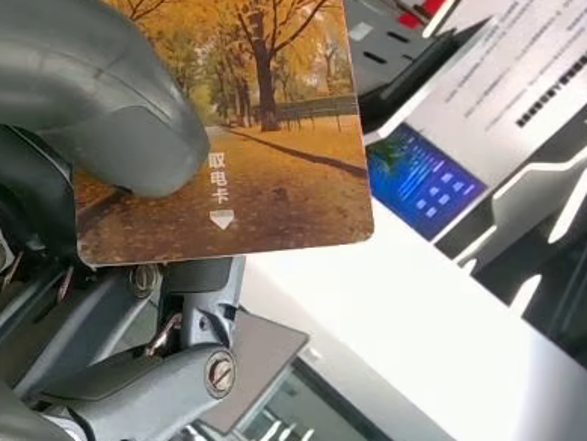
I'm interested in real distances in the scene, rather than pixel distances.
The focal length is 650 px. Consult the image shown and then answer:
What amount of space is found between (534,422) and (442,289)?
0.758 meters

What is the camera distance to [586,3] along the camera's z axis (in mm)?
6057

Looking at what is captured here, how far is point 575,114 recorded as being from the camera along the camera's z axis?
21.047 feet

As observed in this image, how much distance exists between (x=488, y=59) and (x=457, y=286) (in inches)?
140.94

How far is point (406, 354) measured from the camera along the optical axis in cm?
331.1

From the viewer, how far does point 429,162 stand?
6.886 meters

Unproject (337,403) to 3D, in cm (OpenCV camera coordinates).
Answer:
(22.0, 99.3, 358.6)

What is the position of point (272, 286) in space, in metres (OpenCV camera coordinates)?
(-0.121, 0.337, 3.356)

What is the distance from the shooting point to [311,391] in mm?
3667

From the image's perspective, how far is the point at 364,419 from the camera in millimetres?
3527

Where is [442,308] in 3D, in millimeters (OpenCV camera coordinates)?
(748, 458, 3525)

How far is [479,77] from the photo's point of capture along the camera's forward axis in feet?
21.770

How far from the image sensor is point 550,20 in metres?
6.210

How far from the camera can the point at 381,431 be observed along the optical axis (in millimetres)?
3489
